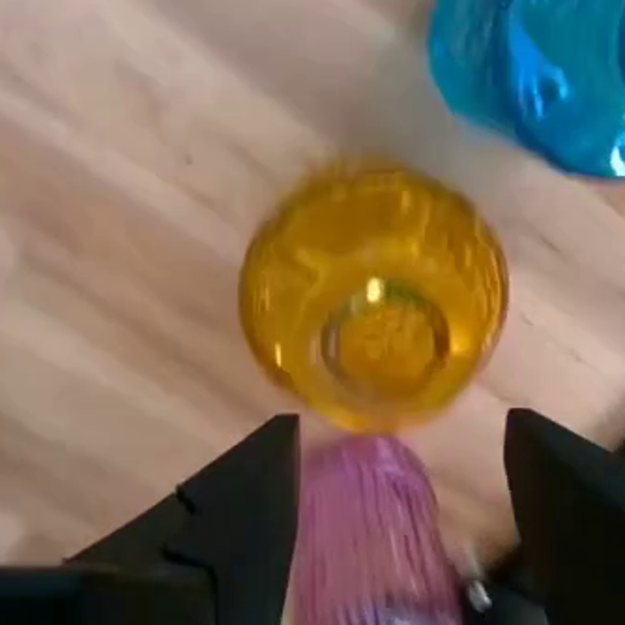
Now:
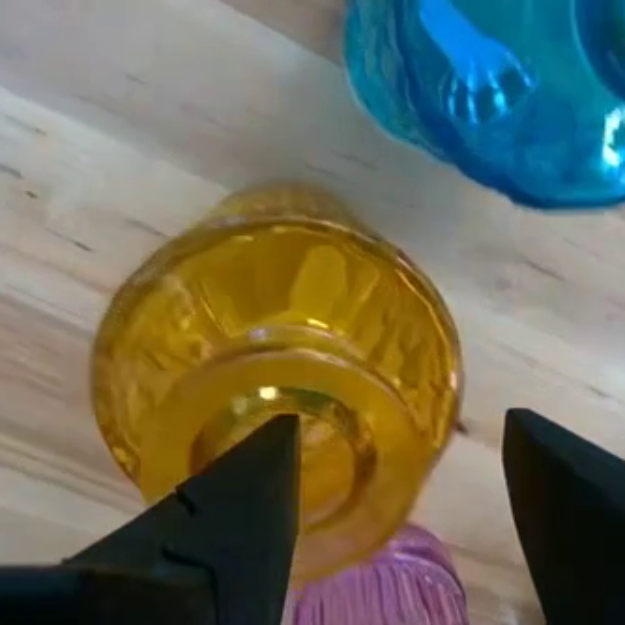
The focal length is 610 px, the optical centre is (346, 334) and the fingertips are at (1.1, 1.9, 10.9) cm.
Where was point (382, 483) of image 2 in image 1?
[445, 373]
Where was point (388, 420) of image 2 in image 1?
[459, 327]
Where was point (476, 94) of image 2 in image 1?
[538, 88]
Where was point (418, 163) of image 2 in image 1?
[465, 134]
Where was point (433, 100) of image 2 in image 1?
[512, 83]
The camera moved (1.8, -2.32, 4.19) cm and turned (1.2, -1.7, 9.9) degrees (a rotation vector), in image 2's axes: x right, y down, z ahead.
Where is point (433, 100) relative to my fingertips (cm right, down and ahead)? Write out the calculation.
In image 1: (512, 83)
Lens distortion: small
Corrected for the turn = (512, 83) rotated by (-1.2, 1.7, -9.9) degrees = (485, 70)
Shift in x = 485 − 433 = 52 px
Pixels from centre = 485 − 346 = 139 px
Depth = (focal length × move right − pixels from centre × move ahead) ÷ shift = (610 × 1.8 − 139 × 4.19) ÷ 52 = (1098 − 582.41) ÷ 52 = 515.59 ÷ 52 = 9.9 cm
Right of the camera = (x − centre x) × depth ÷ focal length = (433 − 346) × 9.9 ÷ 610 = 1.4 cm
Down from the camera = (y − centre y) × depth ÷ focal length = (100 − 334) × 9.9 ÷ 610 = -3.8 cm
From the fingertips = (right, down, depth) − fingertips = (1.4, -3.8, 9.9) − (1.1, 1.9, 10.9) = (0.3, -5.7, -1.0) cm
Would closing now pinch that exact spot? no
